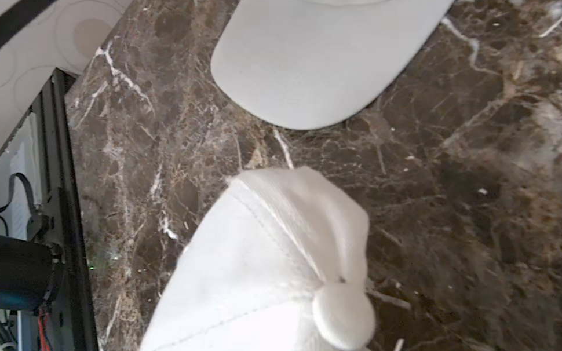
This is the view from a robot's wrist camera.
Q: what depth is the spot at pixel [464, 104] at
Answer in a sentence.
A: Looking through the camera, the spot at pixel [464, 104] is about 8.2 in away.
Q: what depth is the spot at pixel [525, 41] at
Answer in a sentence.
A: Looking through the camera, the spot at pixel [525, 41] is about 7.9 in away.
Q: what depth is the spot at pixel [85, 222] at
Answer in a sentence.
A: Looking through the camera, the spot at pixel [85, 222] is about 15.4 in away.
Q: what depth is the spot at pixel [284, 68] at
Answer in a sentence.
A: Looking through the camera, the spot at pixel [284, 68] is about 10.3 in away.
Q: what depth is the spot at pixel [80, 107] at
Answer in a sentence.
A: Looking through the camera, the spot at pixel [80, 107] is about 19.1 in away.
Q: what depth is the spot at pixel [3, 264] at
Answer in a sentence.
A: Looking through the camera, the spot at pixel [3, 264] is about 13.0 in away.
